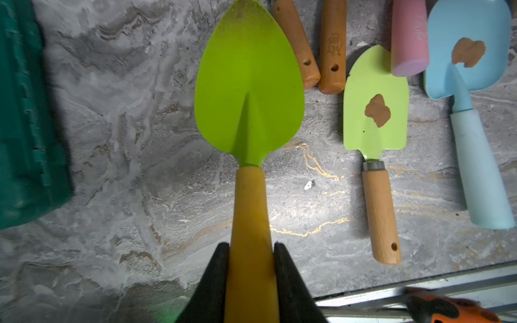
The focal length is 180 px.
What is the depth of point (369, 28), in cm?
18.2
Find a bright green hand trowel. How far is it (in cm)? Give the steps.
Location: (376, 103)
Endpoints: (369, 230), (379, 45)
Apparent size = √((379 - 369)² + (230 - 45)²) = 185 px
Real size ≈ 17.0 cm
Depth = focal length × real size / apparent size = 180 × 17.0 / 185 = 16.5 cm
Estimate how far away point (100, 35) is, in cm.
20.2
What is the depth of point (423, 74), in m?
0.170
